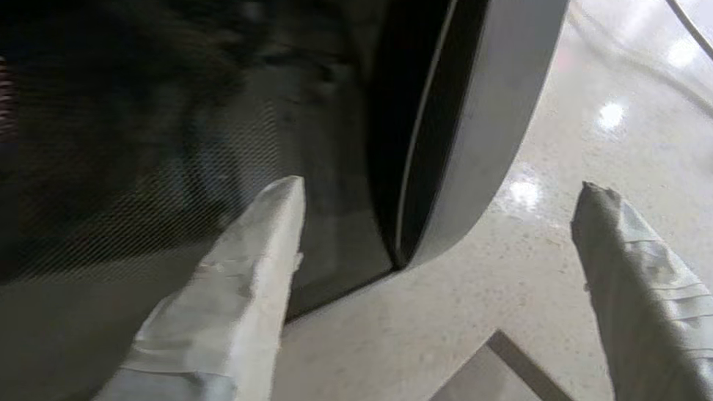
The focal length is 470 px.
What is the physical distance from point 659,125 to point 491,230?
0.651 ft

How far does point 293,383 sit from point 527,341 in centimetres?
14.1

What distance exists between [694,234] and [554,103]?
148 millimetres

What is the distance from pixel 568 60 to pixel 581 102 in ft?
0.161

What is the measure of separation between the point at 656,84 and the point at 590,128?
97 mm

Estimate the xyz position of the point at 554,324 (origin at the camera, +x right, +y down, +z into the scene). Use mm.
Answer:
(126, 79, 288)

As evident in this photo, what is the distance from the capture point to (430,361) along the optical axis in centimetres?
26.4

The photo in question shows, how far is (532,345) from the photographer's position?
0.915 ft

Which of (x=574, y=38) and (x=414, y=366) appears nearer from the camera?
(x=414, y=366)

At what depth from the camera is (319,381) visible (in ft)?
0.835

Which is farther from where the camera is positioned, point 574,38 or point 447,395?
point 574,38

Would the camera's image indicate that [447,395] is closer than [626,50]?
Yes

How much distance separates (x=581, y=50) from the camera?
423mm

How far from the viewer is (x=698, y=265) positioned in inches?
12.54

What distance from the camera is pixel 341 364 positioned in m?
0.260

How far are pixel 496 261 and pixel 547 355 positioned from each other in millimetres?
66

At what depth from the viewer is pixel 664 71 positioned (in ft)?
1.374

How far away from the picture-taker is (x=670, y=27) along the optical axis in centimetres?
45.2

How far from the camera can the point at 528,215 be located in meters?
0.328

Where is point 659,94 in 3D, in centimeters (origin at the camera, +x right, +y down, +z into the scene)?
(27.1, -9.5, 40.2)

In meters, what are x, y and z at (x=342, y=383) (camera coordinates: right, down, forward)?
(-0.007, 0.100, 0.255)
